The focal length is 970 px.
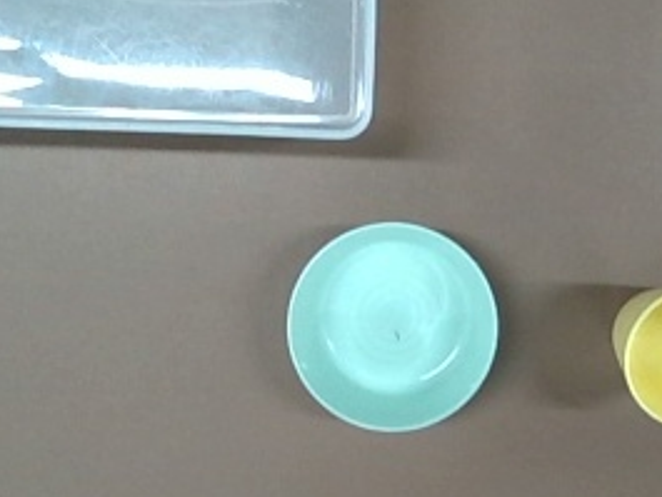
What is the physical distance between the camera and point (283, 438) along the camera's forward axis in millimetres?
596

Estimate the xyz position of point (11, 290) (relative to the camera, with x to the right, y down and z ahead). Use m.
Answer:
(-0.190, 0.026, 0.604)

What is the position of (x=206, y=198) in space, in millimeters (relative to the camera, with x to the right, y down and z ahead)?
(-73, -29, 591)

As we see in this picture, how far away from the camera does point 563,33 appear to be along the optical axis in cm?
56.6

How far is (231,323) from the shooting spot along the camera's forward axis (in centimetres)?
59.5

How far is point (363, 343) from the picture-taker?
1.927 ft

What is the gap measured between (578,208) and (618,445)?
0.149m

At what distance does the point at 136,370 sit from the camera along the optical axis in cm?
60.1

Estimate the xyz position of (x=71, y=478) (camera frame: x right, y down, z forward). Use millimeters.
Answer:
(-157, 141, 608)

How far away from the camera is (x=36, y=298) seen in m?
0.603

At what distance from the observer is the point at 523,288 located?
1.899ft

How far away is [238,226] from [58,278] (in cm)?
11.3

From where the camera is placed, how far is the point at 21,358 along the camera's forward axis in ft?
1.987

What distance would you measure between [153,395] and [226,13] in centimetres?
23.3

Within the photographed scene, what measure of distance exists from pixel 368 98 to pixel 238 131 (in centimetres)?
7.9

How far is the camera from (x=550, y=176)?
57.3 centimetres
